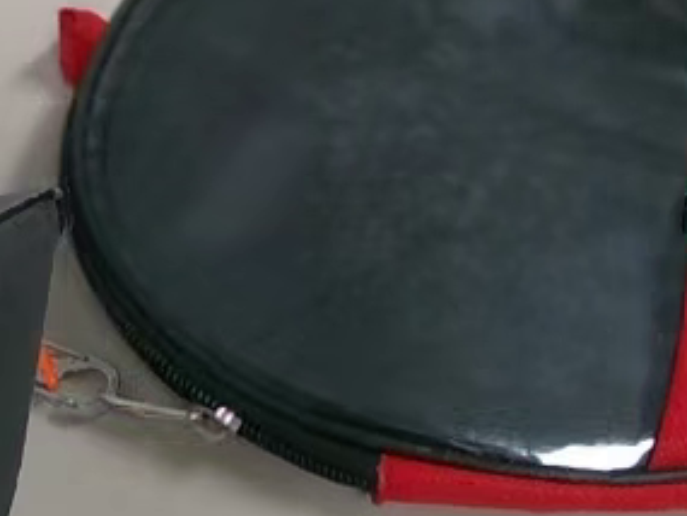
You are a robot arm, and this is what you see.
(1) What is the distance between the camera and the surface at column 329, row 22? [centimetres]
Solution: 25.2 cm
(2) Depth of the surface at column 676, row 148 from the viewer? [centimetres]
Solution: 23.7 cm
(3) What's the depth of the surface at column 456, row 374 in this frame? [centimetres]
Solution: 20.5 cm
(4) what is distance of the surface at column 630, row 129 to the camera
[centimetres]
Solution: 23.9 cm
